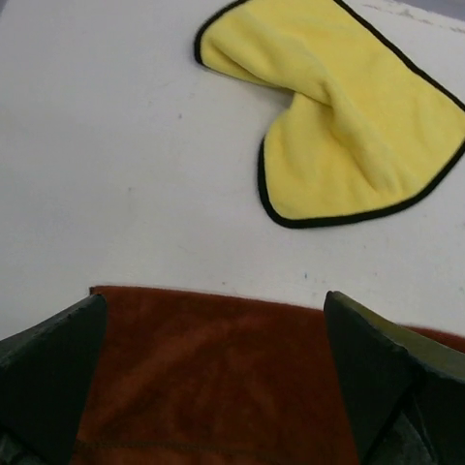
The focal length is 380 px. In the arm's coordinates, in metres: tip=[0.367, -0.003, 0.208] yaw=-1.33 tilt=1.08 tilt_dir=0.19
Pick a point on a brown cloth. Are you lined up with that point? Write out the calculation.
Brown cloth: pixel (214, 380)
Going straight down, the gripper lands at: (204, 313)
Offset right in the image: about 0.010 m
Offset up in the image: about -0.056 m
Image right, in the arm's axes = (cos(yaw), sin(yaw)) = (cos(-1.33), sin(-1.33)) = (0.238, -0.971)
Image up, in the arm's axes = (-sin(yaw), cos(yaw)) = (0.971, 0.238)
Move = offset right * image right + offset up * image up = 0.010 * (0.238, -0.971) + (-0.056) * (0.971, 0.238) = (-0.052, -0.023) m
Goal = tip + move = (0.367, -0.003) + (-0.052, -0.023) = (0.315, -0.026) m
Length of the move = sqrt((-0.052)^2 + (-0.023)^2) = 0.057 m
Lined up (within 0.02 m)? 0.057 >= 0.02, so no
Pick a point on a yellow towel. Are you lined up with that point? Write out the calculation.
Yellow towel: pixel (369, 136)
Going straight down, the gripper lands at: (204, 313)
Offset right in the image: about 0.156 m
Offset up in the image: about 0.169 m
Image right, in the arm's axes = (cos(yaw), sin(yaw)) = (cos(-1.33), sin(-1.33)) = (0.238, -0.971)
Image up, in the arm's axes = (-sin(yaw), cos(yaw)) = (0.971, 0.238)
Move = offset right * image right + offset up * image up = 0.156 * (0.238, -0.971) + 0.169 * (0.971, 0.238) = (0.201, -0.111) m
Goal = tip + move = (0.367, -0.003) + (0.201, -0.111) = (0.568, -0.114) m
Length of the move = sqrt(0.201^2 + (-0.111)^2) = 0.230 m
Lined up (within 0.02 m)? 0.230 >= 0.02, so no
